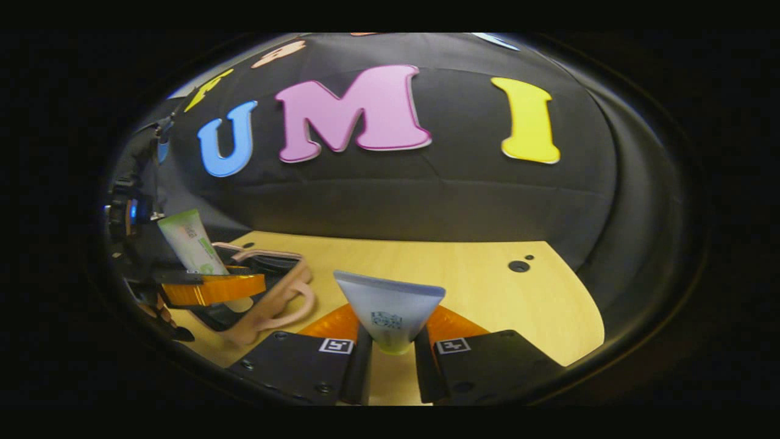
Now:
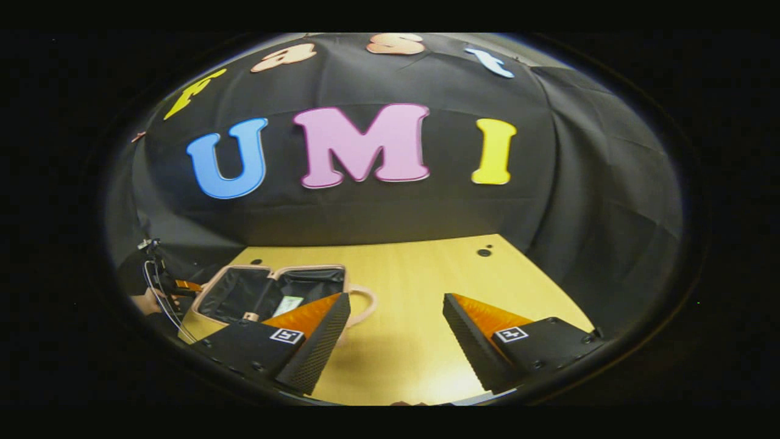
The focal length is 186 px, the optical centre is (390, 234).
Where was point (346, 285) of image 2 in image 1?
[289, 279]
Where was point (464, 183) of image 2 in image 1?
[493, 157]
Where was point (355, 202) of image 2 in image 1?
[340, 179]
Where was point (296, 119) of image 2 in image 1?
[277, 96]
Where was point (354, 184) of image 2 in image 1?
[333, 155]
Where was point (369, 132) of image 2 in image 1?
[347, 96]
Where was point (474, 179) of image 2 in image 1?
[506, 151]
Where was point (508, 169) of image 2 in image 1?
[554, 143]
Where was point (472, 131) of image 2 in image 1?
[489, 90]
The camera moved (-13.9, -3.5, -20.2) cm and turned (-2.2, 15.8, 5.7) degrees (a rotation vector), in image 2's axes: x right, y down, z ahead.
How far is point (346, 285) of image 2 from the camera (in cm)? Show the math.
In image 1: (289, 279)
Lens distortion: too large to triangulate
Depth by eye ≈ 43.9 cm
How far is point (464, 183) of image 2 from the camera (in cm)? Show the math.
In image 1: (493, 157)
Lens distortion: too large to triangulate
Depth by eye ≈ 56.6 cm
